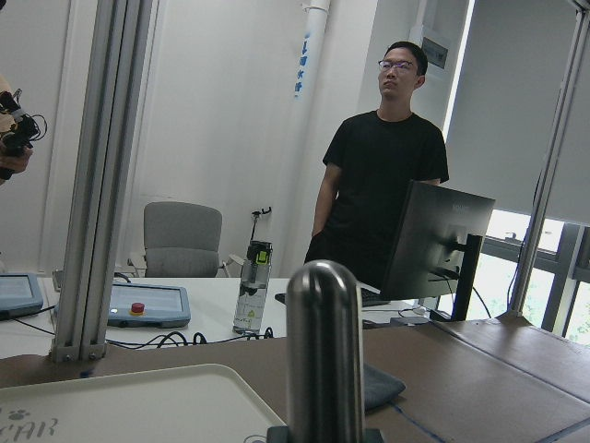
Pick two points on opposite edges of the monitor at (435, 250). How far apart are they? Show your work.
Actual size ≈ 31.5 cm
Endpoints: (424, 297), (451, 189)
Size in pixels = √((451 - 424)² + (297 - 189)²) = 111 px
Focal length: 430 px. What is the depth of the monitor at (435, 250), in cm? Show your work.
Distance = focal length × actual size / size in pixels = 430 × 31.5 / 111 = 122.0 cm
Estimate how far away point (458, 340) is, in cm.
100.7
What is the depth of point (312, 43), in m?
2.611
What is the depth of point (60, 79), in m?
2.179
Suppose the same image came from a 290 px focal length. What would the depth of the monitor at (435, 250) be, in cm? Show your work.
Distance = focal length × actual size / size in pixels = 290 × 31.5 / 111 = 82.3 cm
